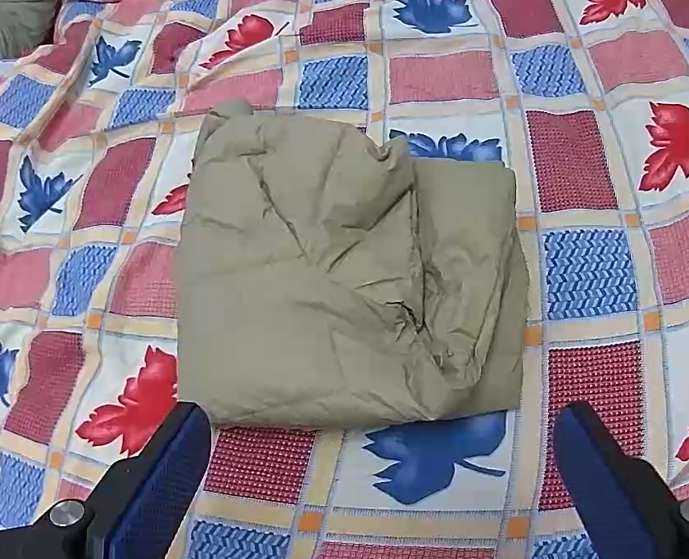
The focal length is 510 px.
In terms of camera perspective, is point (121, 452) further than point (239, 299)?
Yes

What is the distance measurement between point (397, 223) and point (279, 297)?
11.6 centimetres

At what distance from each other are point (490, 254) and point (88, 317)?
445 millimetres

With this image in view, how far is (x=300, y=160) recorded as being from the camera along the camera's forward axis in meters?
0.440

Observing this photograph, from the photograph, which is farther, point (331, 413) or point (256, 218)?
point (256, 218)

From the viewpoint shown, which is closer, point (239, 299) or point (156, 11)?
point (239, 299)

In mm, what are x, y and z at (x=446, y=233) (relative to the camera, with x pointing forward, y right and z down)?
(410, 84, -38)

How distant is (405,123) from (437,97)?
6.0 cm

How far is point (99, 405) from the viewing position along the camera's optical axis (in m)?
0.496

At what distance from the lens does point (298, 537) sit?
400 mm

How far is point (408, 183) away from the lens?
428mm

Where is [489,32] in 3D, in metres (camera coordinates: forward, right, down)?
(0.652, 0.207, -0.363)

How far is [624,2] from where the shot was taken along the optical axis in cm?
60.9

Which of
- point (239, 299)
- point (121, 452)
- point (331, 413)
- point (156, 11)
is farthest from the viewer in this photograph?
point (156, 11)

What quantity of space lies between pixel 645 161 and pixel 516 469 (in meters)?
0.389

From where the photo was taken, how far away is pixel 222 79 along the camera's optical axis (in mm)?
696

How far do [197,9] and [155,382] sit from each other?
2.143 ft

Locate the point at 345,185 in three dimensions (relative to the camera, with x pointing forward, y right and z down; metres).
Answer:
(0.414, 0.000, -0.078)

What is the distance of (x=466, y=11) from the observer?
27.01 inches

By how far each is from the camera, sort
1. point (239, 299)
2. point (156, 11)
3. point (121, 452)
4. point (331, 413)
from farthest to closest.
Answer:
point (156, 11)
point (121, 452)
point (239, 299)
point (331, 413)

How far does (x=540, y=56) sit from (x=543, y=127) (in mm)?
136

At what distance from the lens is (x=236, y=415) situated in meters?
0.382

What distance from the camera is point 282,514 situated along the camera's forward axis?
413mm
